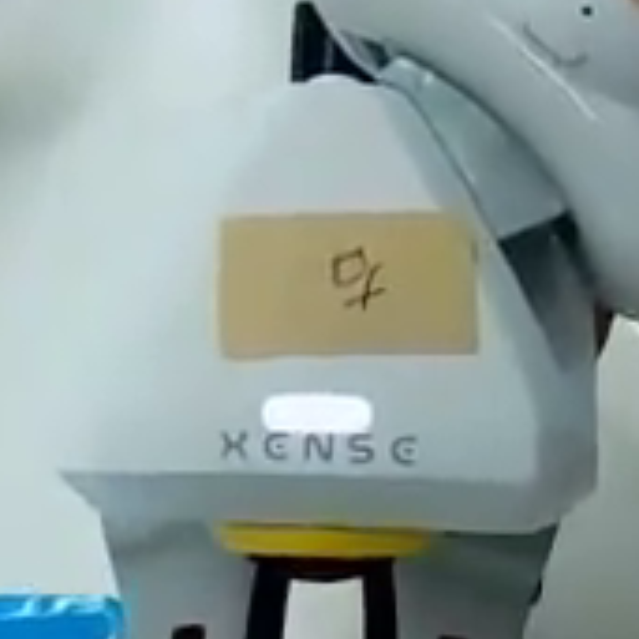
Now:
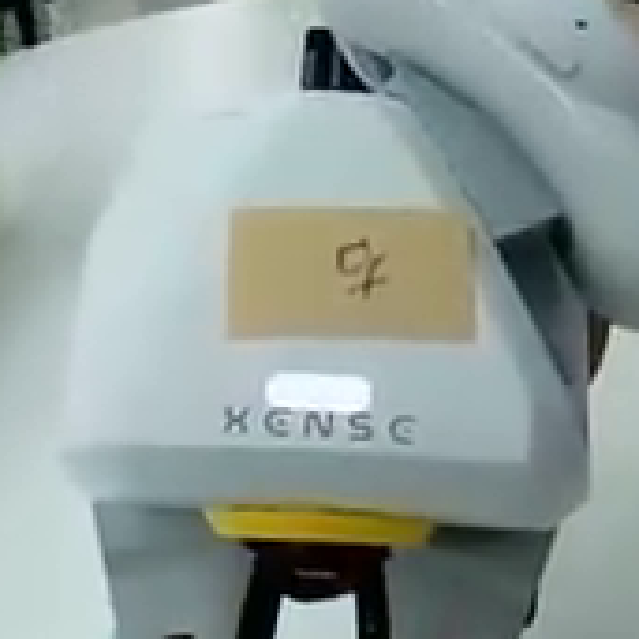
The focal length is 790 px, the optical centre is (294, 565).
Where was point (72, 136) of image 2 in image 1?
[51, 38]
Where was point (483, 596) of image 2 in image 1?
moved
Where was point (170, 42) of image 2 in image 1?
out of view
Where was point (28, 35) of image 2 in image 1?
out of view
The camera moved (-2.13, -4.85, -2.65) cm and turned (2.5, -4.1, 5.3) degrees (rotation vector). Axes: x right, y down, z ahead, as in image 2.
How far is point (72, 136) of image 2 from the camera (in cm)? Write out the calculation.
In image 1: (51, 38)
Lens distortion: too large to triangulate
Depth by eye ≈ 83.2 cm
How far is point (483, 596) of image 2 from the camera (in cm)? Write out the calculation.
In image 1: it moved, so can't triangulate
Depth by eye ≈ 14.0 cm
